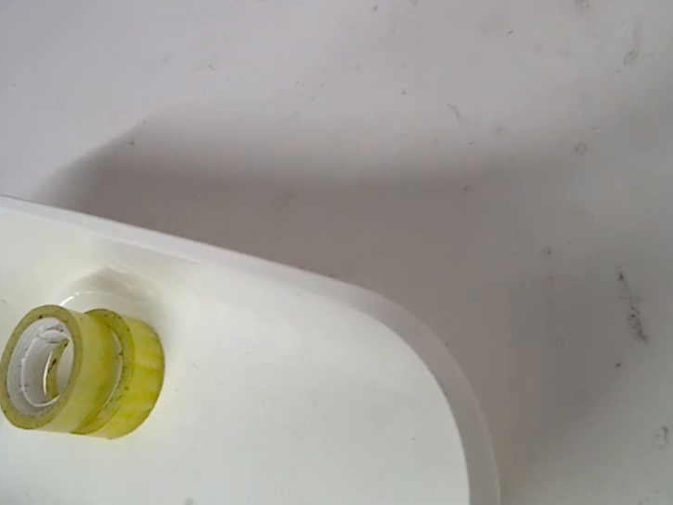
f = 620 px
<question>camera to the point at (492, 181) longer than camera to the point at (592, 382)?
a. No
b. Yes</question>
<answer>b.</answer>
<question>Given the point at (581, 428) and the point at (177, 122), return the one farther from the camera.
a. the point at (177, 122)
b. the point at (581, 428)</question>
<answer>a.</answer>
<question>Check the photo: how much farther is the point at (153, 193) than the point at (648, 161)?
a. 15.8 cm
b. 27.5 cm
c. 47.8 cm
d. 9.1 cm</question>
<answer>d.</answer>
